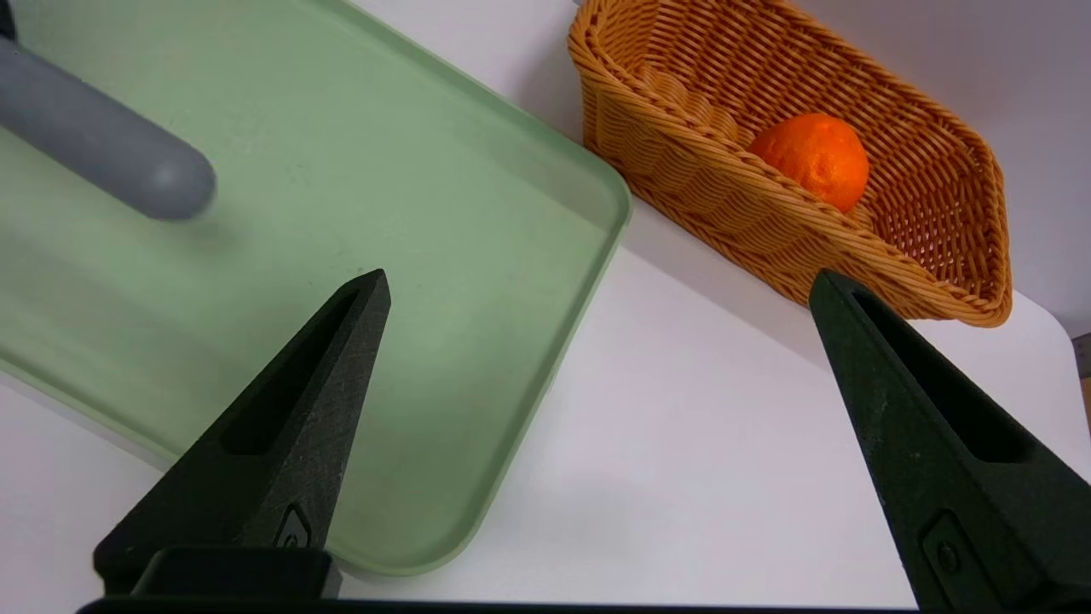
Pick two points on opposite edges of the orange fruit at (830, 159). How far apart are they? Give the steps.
Physical size ≈ 6.4 cm
Edge pixels: (778, 124), (866, 183)
Apparent size = sqrt((866 - 778)^2 + (183 - 124)^2) = 106 px
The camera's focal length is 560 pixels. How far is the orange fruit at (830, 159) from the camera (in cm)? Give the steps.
Distance = focal length * physical size / apparent size = 560 * 6.4 / 106 = 33.8 cm
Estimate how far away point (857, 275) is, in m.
0.316
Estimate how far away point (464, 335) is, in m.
0.280
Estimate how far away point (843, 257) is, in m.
0.305
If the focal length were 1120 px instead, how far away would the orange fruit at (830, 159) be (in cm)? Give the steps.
Distance = focal length * physical size / apparent size = 1120 * 6.4 / 106 = 67.6 cm
